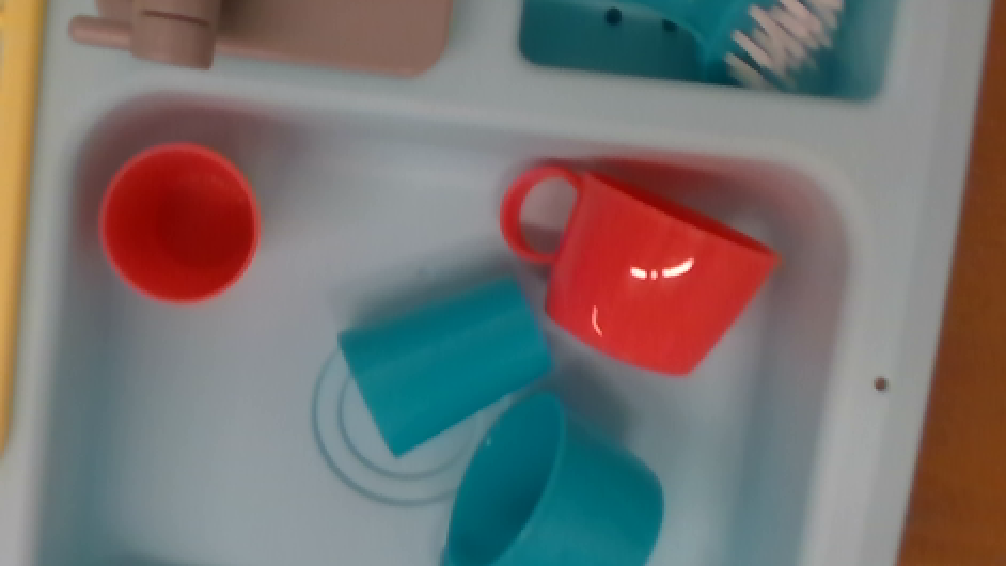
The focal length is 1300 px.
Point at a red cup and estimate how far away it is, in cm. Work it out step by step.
Pixel: (654, 278)
Endpoints: (502, 207), (731, 322)
Size in pixels = √((731 - 502)² + (322 - 207)²) = 256 px
Physical size ≈ 7.3 cm
Distance from the camera = focal length × physical size / size in pixels = 1300 × 7.3 / 256 = 37.1 cm
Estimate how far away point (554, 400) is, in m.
0.36
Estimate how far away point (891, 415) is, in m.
0.34
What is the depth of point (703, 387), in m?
0.39
